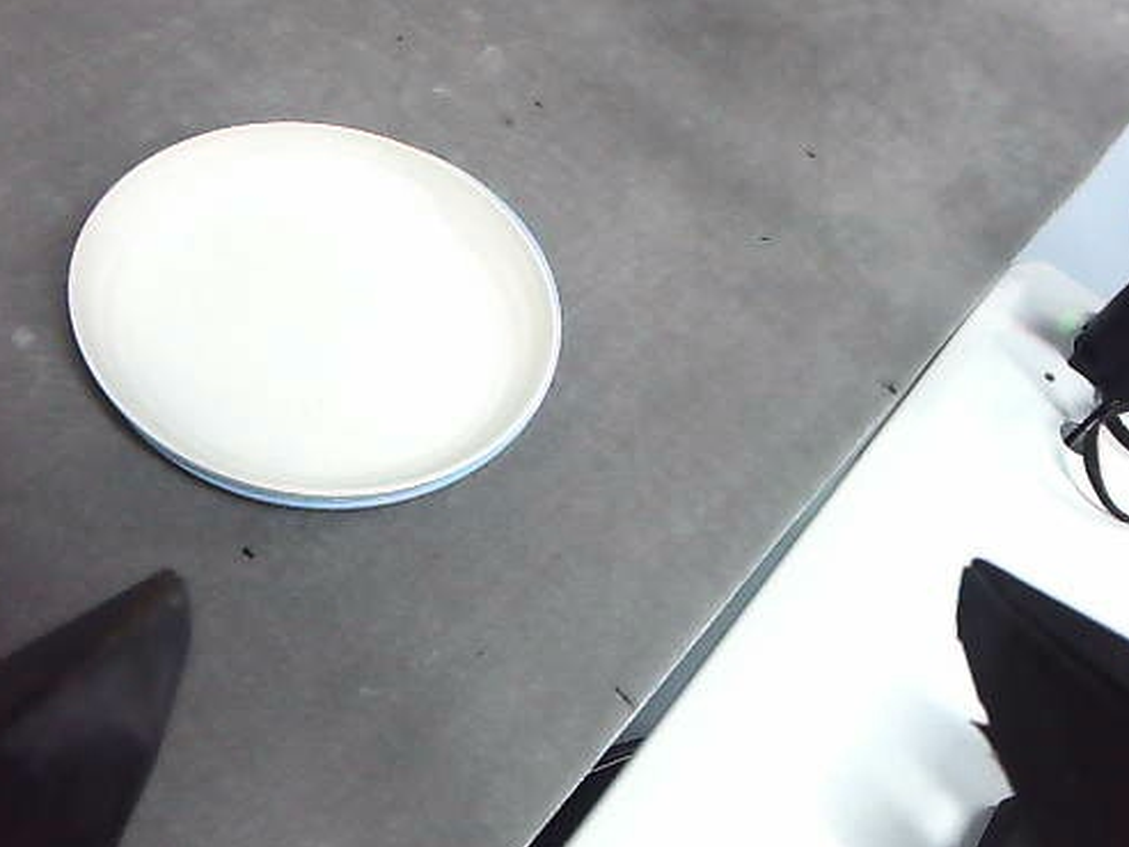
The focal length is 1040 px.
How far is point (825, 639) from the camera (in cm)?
44.8
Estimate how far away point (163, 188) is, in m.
0.479
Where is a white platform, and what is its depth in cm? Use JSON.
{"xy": [823, 761], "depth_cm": 41.7}
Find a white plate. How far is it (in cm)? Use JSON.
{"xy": [319, 314], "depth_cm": 47.5}
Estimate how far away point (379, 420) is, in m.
0.453
